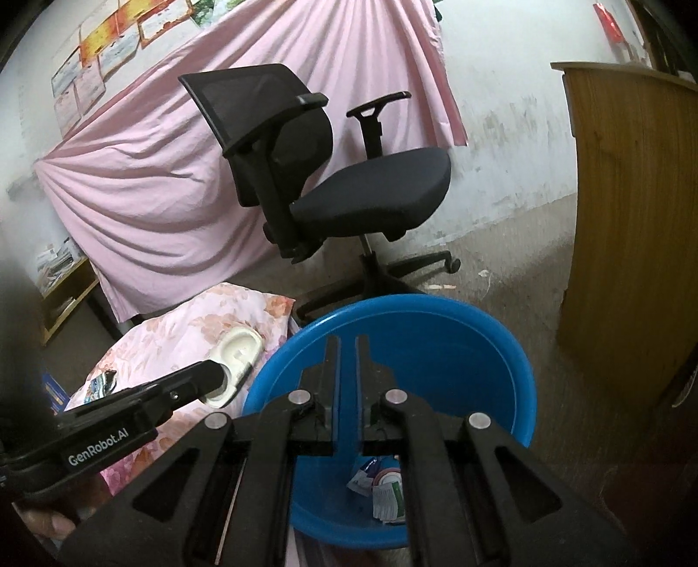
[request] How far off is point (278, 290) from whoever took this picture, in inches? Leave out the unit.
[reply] 47.8
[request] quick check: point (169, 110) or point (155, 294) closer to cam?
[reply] point (169, 110)
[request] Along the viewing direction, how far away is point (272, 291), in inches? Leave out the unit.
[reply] 47.7
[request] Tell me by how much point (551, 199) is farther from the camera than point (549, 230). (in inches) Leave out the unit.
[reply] 6.2
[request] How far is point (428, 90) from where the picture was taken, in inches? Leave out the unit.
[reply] 29.4
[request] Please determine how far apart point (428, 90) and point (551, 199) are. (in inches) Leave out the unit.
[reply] 39.4
